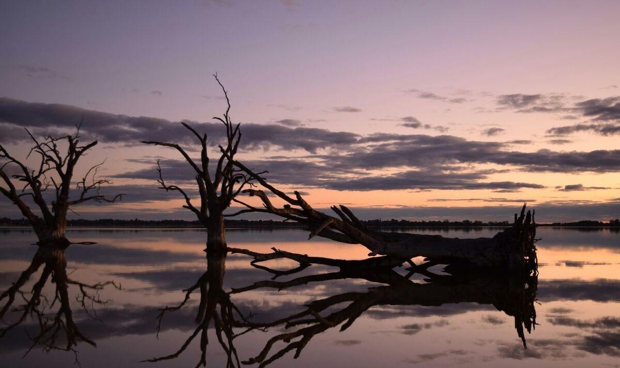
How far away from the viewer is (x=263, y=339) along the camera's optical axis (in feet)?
26.3

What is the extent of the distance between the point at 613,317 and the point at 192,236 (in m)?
40.7

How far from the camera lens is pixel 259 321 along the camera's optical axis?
30.5 ft

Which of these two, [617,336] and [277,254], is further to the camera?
[277,254]

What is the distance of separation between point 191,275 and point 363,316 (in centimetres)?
761

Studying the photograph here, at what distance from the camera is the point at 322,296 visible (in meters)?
12.2

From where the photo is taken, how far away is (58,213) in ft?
103

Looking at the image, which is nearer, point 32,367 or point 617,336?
point 32,367

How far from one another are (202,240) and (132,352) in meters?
33.2

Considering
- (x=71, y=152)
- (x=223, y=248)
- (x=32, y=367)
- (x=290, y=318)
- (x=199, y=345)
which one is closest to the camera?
(x=32, y=367)

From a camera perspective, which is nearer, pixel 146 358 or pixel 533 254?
pixel 146 358

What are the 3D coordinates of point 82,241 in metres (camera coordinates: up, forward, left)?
(-3.65, 36.88, 14.40)

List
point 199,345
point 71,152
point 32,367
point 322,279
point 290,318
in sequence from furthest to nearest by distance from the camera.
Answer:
point 71,152
point 322,279
point 290,318
point 199,345
point 32,367

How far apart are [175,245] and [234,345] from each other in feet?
84.9

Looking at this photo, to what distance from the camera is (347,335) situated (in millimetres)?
8258

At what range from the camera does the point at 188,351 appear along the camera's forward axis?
24.0 ft

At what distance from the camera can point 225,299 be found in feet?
37.9

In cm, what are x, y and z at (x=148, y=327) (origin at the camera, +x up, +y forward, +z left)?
(-214, 870, 242)

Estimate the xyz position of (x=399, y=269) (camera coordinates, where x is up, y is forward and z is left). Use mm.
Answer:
(-3018, 20688, -3183)

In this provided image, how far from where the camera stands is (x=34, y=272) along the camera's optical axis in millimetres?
16891

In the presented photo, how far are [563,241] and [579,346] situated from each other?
35751 mm

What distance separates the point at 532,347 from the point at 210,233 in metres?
19.8

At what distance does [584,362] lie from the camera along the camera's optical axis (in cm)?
683
